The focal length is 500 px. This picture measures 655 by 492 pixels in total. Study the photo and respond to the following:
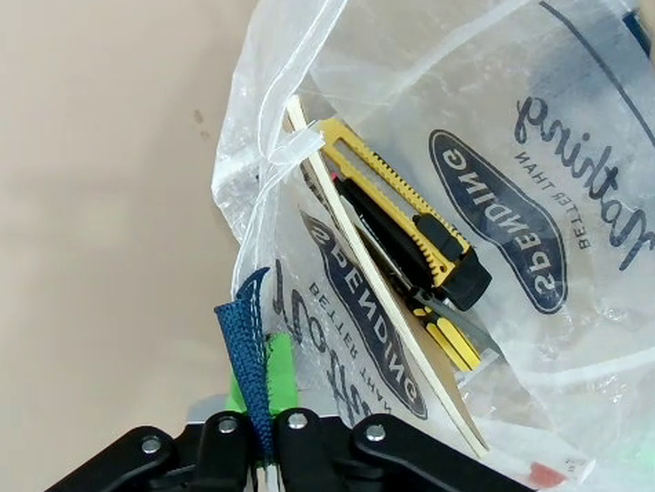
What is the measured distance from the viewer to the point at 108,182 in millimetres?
323

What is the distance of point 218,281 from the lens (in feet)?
1.135

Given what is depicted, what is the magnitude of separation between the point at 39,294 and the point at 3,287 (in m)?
0.029

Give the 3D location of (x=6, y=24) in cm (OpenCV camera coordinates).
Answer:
(-23.7, -16.7, 29.3)

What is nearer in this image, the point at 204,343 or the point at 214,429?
the point at 214,429

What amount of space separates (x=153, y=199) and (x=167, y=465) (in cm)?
26.5

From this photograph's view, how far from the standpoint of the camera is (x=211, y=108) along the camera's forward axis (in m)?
0.337

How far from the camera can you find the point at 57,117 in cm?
31.0

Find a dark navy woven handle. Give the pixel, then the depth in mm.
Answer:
(243, 334), 124 mm

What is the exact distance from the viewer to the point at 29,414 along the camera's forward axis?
0.317 m

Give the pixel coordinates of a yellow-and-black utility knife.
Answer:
(404, 222)

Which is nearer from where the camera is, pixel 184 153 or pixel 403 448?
pixel 403 448

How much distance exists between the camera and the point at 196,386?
0.346 m

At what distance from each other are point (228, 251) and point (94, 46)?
7.09 inches

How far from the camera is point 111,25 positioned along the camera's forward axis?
314 millimetres

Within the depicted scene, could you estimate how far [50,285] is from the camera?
0.317 m

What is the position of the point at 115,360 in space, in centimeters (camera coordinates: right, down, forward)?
(-15.2, 8.3, 33.1)

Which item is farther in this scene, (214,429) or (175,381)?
(175,381)
